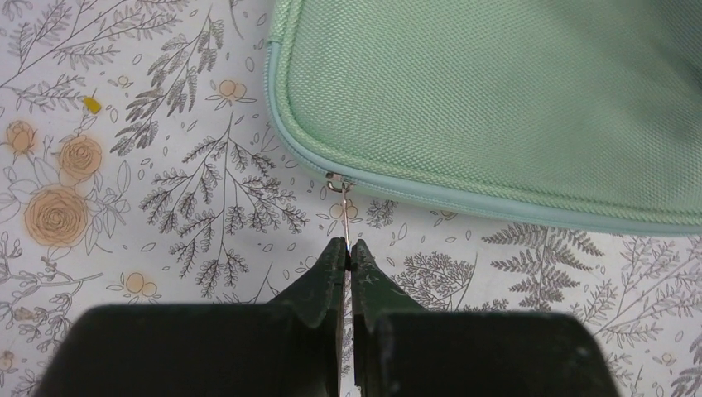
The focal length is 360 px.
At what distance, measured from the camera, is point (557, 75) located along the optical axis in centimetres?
15.2

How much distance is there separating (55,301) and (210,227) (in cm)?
10.9

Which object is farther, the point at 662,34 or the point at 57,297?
the point at 57,297

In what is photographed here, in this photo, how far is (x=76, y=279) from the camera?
225 mm

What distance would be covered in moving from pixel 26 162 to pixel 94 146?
0.044m

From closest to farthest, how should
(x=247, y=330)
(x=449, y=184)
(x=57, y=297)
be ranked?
1. (x=247, y=330)
2. (x=449, y=184)
3. (x=57, y=297)

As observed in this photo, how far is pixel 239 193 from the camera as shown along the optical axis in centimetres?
23.0

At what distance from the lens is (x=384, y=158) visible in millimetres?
149

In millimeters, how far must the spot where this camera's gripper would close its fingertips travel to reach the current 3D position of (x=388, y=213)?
88

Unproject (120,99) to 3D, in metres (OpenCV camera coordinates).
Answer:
(-0.151, -0.067, 0.229)

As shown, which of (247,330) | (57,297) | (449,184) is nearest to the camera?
(247,330)

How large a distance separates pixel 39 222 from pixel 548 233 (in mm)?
332

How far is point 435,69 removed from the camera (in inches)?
5.93

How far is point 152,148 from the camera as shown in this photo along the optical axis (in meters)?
0.229

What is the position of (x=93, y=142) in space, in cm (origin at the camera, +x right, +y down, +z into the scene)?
(-16.8, -3.9, 22.7)

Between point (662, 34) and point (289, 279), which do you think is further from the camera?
point (289, 279)

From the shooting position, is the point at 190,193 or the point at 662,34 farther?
the point at 190,193

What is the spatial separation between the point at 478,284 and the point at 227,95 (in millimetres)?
206

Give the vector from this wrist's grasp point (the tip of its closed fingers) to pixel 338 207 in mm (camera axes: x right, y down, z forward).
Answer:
(-7, -16, 83)

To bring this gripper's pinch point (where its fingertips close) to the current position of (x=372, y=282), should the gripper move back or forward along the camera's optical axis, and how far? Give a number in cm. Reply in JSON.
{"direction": "back", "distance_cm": 5.3}

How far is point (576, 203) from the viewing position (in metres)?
0.149

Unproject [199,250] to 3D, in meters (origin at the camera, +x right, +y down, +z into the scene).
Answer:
(-0.098, 0.031, 0.228)

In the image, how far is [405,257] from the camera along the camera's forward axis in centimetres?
23.3

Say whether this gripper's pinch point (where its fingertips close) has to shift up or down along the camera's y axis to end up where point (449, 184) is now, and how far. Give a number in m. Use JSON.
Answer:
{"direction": "up", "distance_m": 0.026}

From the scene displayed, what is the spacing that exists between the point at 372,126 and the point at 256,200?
0.112m

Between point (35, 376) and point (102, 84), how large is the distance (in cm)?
19.1

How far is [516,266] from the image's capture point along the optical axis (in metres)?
0.235
